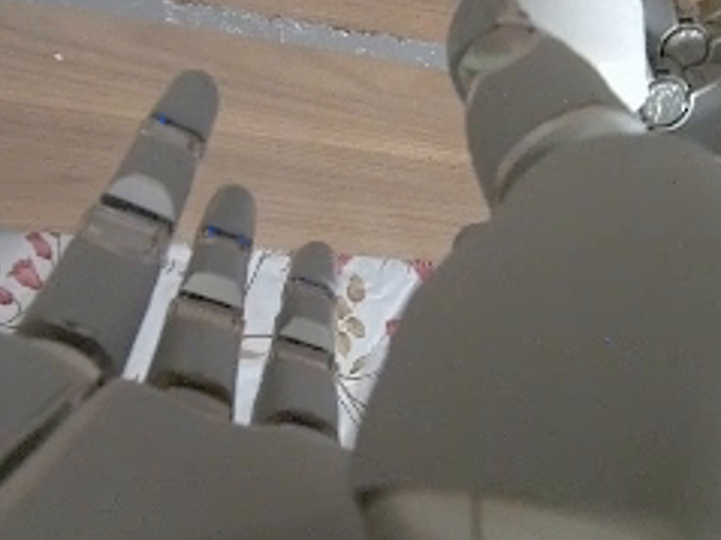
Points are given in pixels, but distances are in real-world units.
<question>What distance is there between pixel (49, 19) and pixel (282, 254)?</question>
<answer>299 mm.</answer>
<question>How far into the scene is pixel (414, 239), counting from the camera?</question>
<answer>595 mm.</answer>
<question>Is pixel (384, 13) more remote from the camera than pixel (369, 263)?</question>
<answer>No.</answer>
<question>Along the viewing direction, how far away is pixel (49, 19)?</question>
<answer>333 mm.</answer>
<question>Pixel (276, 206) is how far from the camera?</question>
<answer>524 mm.</answer>
